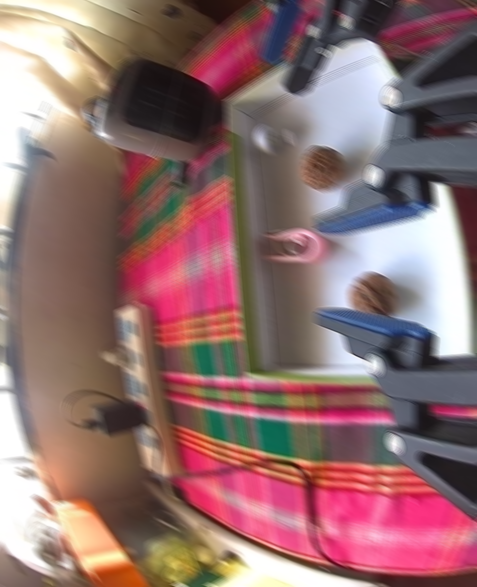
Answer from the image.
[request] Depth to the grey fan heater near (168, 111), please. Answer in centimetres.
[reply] Approximately 22.8 cm.
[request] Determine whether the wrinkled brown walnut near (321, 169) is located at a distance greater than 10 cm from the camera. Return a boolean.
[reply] True
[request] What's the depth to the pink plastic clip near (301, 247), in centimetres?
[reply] Approximately 18.4 cm.
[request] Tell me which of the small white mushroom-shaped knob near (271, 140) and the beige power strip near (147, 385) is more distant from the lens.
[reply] The beige power strip.
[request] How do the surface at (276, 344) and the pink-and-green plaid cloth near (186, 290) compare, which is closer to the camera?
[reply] The surface at (276, 344).
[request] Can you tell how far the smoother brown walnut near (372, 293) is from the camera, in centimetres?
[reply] Approximately 13.5 cm.
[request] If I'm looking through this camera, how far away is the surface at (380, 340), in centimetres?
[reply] Approximately 7.2 cm.
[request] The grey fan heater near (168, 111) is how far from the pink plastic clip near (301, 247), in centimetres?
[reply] Approximately 20.2 cm.
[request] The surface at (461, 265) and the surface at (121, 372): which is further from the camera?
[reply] The surface at (121, 372).
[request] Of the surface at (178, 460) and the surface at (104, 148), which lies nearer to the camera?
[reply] The surface at (178, 460).
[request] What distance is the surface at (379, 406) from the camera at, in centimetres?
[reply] Approximately 15.1 cm.
